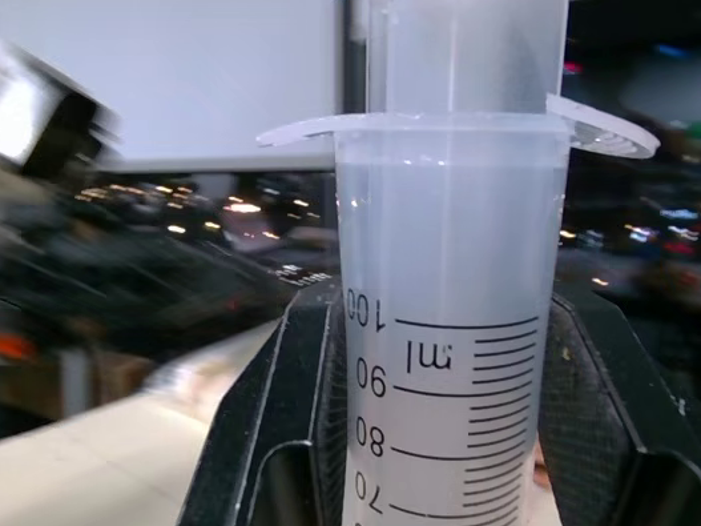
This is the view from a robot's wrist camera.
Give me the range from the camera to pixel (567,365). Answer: Around 7.1cm.
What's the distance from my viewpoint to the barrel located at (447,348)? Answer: It's roughly 7.1cm from the lens.
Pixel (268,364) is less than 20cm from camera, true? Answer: yes
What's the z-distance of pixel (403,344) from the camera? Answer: About 7.3cm from the camera.
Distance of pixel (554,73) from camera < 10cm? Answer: yes
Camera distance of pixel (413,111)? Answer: 7.3cm.
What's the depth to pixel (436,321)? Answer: Around 7.1cm.
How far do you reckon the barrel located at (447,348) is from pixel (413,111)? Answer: Around 3.3cm, point to point.
